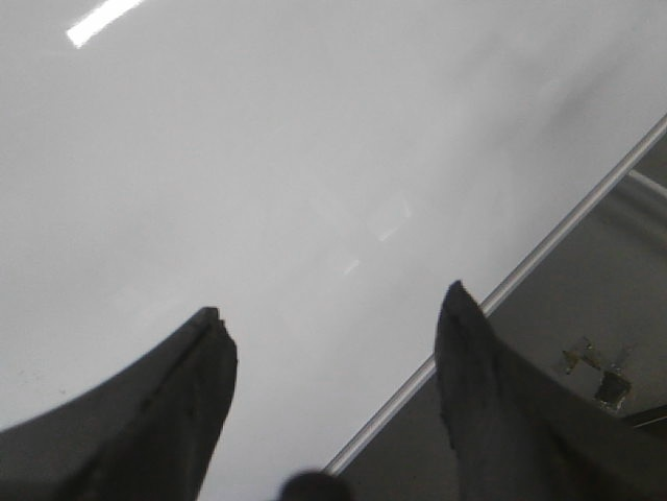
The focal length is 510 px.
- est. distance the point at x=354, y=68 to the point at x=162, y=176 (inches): 5.9
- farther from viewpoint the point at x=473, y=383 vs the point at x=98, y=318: point at x=98, y=318
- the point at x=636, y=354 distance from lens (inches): 41.6
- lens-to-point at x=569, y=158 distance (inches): 18.9
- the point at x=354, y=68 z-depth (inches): 14.2
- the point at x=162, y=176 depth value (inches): 12.8
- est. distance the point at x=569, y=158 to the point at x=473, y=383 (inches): 17.5
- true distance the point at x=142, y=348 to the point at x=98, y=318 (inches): 1.4
